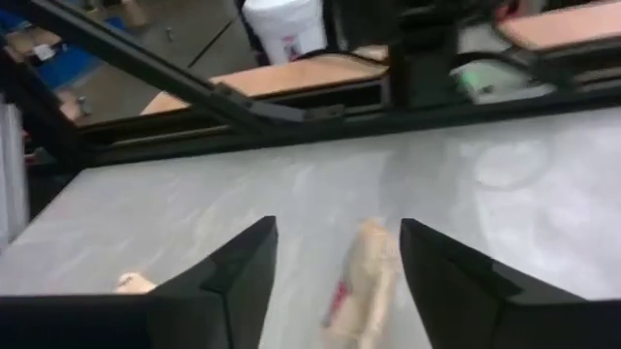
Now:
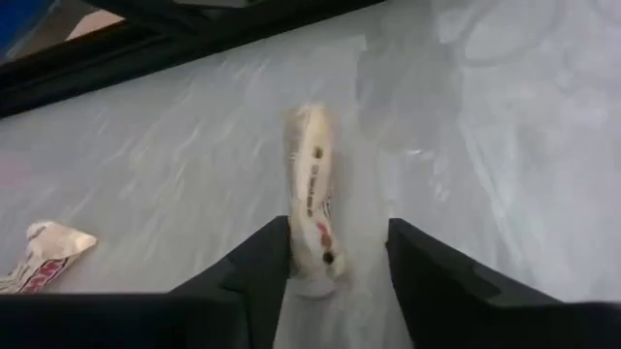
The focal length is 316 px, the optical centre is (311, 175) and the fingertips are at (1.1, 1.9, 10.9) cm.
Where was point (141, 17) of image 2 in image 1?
[206, 108]
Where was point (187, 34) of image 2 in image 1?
[251, 132]
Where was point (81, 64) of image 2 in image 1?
[158, 137]
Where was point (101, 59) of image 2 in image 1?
[175, 136]
